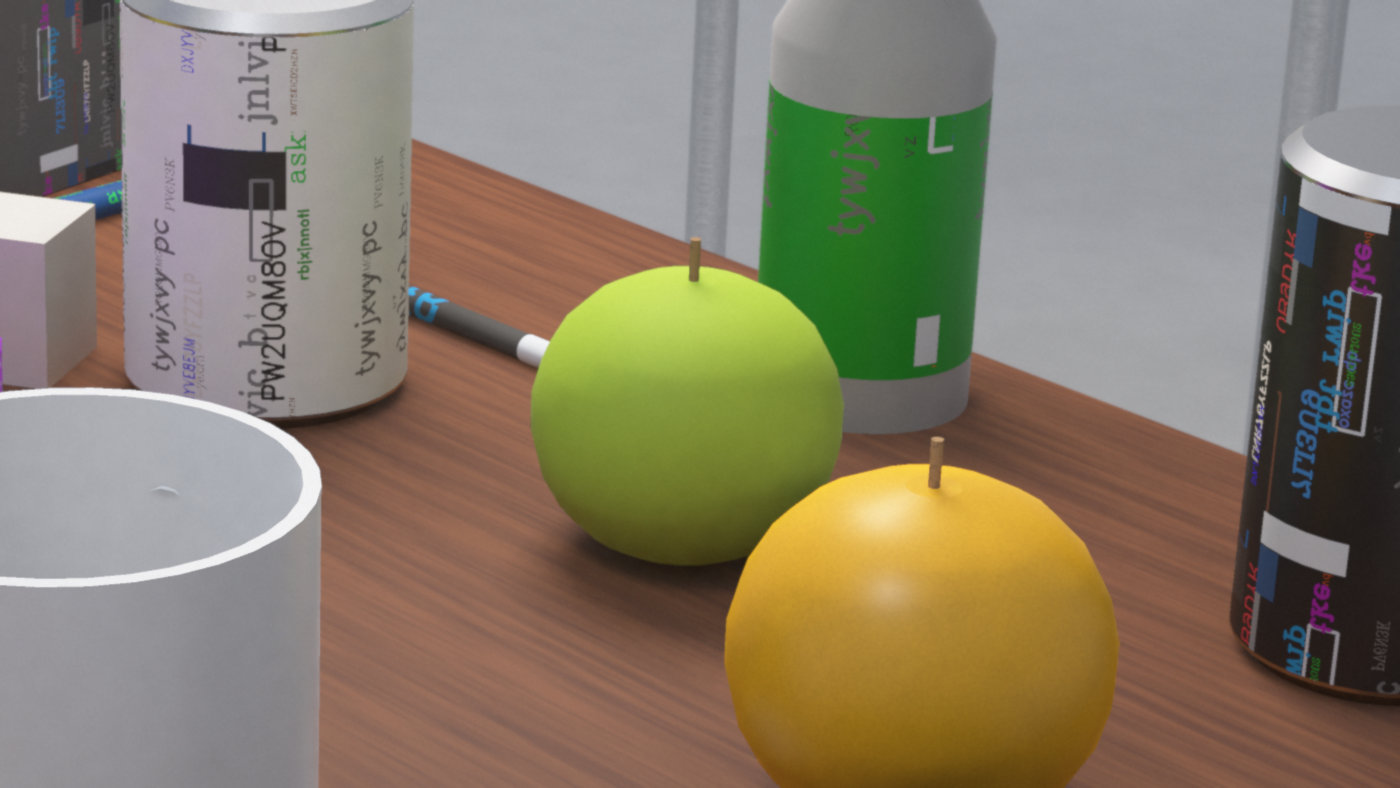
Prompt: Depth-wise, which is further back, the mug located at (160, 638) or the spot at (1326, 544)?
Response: spot at (1326, 544)

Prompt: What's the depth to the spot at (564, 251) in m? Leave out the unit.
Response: 1.060

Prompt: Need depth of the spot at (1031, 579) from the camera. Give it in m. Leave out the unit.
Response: 0.703

